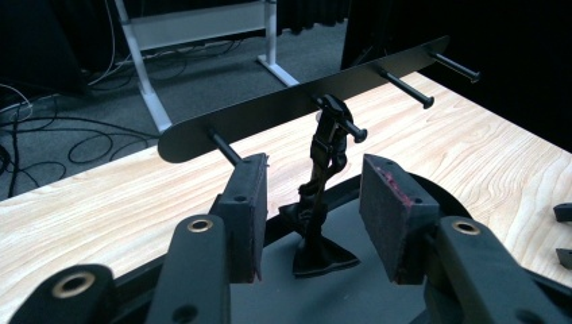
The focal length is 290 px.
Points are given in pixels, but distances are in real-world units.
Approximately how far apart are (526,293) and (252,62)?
1.908 meters

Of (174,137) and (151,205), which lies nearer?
(174,137)

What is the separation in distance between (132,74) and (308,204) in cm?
176.6

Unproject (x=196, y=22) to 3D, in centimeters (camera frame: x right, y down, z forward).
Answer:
(-44.4, -69.0, 143.6)

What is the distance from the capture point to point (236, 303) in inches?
10.39

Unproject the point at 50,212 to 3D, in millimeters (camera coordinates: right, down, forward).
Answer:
(-261, 56, 322)

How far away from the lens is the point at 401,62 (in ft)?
0.699

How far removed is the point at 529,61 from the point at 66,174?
1642mm

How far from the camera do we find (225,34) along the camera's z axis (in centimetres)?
155.8

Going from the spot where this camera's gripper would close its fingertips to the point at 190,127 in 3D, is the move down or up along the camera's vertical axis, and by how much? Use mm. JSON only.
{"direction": "up", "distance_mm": 23}

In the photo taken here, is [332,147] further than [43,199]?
No

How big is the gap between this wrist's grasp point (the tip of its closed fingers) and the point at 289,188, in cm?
25.0

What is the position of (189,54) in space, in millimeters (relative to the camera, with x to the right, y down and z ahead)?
(-617, -687, 1861)

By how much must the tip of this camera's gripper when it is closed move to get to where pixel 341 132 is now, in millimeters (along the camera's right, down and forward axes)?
(25, -25, 67)

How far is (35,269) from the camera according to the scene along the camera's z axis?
0.279m

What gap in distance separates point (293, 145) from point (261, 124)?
0.256 m

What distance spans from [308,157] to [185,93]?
4.401 ft

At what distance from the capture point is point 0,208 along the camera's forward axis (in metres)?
0.322

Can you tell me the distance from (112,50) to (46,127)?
534 mm

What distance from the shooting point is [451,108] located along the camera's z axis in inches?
19.49

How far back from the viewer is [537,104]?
0.842 meters

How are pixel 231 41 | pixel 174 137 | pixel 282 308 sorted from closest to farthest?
1. pixel 174 137
2. pixel 282 308
3. pixel 231 41

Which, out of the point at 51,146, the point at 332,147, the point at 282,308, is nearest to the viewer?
the point at 332,147

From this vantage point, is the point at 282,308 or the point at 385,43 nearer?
the point at 282,308

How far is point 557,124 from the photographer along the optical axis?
811 mm

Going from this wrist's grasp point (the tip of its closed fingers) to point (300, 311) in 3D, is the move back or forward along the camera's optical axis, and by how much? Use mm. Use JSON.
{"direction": "forward", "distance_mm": 148}

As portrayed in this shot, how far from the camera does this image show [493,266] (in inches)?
2.15
